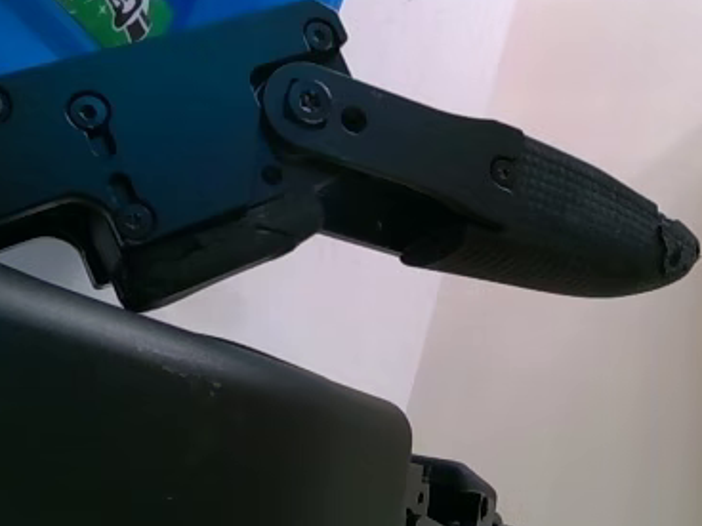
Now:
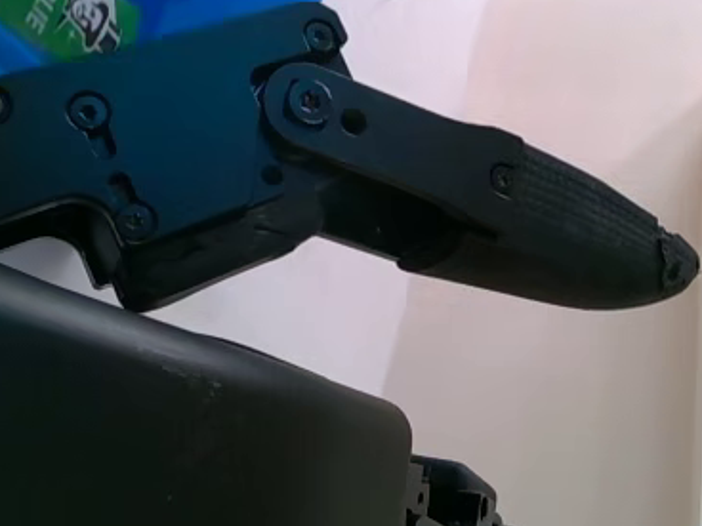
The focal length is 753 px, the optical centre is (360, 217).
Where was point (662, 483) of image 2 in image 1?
[698, 483]
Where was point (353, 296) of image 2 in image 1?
[383, 287]
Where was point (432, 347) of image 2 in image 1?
[463, 346]
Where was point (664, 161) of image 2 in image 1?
[699, 158]
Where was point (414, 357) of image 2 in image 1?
[446, 355]
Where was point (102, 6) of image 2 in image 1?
out of view
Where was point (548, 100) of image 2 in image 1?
[580, 98]
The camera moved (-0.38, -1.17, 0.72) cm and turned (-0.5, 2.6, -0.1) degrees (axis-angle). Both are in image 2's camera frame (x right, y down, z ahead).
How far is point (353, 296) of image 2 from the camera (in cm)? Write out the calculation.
Same point in image 1: (383, 287)
Lens distortion: small
With the camera's turn undone = (383, 287) rotated by (0.5, -2.6, 0.1) degrees = (349, 280)
Parallax in y = 280 - 296 = -16 px
Pixels from centre = 280 - 217 = 63 px
Depth = (focal length · move down - pixels from centre · move ahead) / parallax = (753 · (-1.17) - 63 · 0.72) / (-16) = (-881.01 - 45.36) / (-16) = -926.37 / (-16) = 57.9 cm
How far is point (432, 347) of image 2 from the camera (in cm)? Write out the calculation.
Same point in image 1: (463, 346)
Lens distortion: small
With the camera's turn undone = (463, 346) rotated by (0.5, -2.6, 0.1) degrees = (428, 339)
Parallax in y = 339 - 347 = -8 px, too small to triangulate
Estimated depth ≈ 102.5 cm
